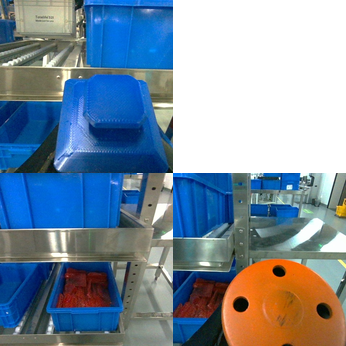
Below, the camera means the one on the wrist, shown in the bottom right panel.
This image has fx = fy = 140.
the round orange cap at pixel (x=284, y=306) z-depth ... 7.4 cm
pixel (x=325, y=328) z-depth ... 6.8 cm
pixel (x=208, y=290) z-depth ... 92.9 cm
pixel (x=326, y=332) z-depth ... 6.7 cm
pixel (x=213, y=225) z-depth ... 57.4 cm
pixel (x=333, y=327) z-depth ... 6.8 cm
